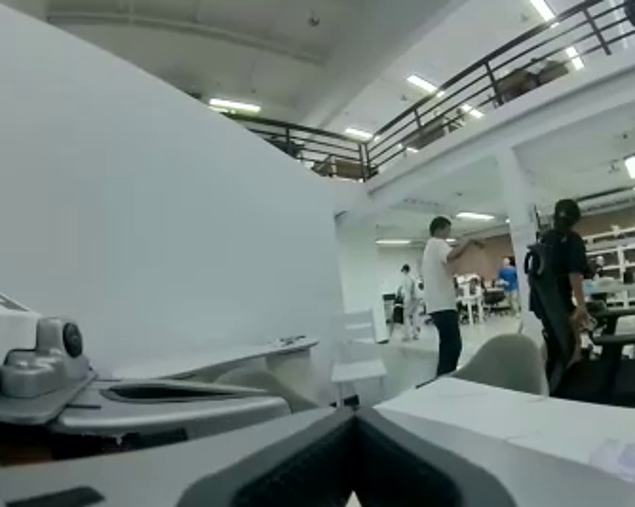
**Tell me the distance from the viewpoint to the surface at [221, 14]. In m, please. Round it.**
4.2 metres.

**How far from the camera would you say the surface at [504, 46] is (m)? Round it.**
2.7 metres.

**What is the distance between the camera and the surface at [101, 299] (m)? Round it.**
1.4 metres.

